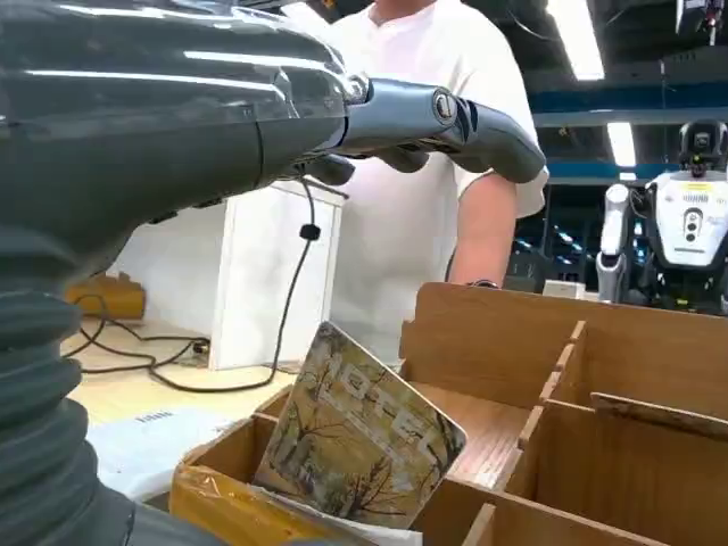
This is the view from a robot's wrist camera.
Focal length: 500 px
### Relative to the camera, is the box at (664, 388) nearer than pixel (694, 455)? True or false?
false

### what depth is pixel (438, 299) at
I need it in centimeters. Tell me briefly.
Pixel (438, 299) lies at roughly 28.2 centimeters from the camera.

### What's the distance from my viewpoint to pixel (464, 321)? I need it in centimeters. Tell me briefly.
Looking through the camera, pixel (464, 321) is about 27.5 centimeters away.

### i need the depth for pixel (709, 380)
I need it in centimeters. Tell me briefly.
The depth of pixel (709, 380) is 21.2 centimeters.

